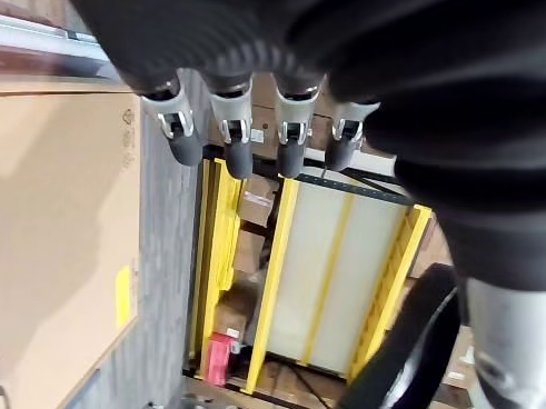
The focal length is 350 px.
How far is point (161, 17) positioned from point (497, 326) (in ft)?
0.388

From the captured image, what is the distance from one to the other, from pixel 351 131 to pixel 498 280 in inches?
4.09

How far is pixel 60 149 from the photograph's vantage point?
339 millimetres

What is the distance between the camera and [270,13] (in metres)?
0.071

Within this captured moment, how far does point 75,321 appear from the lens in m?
0.422

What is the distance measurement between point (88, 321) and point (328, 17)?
50.1 centimetres

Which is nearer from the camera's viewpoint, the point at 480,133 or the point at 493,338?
the point at 480,133

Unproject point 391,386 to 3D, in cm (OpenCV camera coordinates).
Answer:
(8.0, 12.2, 22.4)

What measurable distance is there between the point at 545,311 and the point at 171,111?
0.447 ft

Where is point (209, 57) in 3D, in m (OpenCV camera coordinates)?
(-0.016, -0.037, 0.092)

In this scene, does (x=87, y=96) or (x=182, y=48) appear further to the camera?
(x=87, y=96)

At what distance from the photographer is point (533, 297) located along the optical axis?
0.275 ft

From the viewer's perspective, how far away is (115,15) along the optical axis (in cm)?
8.2

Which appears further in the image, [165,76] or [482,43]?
[165,76]

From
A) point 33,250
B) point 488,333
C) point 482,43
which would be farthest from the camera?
point 33,250

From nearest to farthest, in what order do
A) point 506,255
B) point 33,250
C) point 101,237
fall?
1. point 506,255
2. point 33,250
3. point 101,237

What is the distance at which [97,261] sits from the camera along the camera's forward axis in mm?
443

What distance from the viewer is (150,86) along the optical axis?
0.358ft

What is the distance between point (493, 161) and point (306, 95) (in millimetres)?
98

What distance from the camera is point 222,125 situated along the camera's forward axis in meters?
0.162

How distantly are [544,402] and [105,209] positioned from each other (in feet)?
1.464

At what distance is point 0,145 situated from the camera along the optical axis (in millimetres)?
273

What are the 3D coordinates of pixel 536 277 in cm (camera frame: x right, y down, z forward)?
(6.0, 1.7, 7.8)
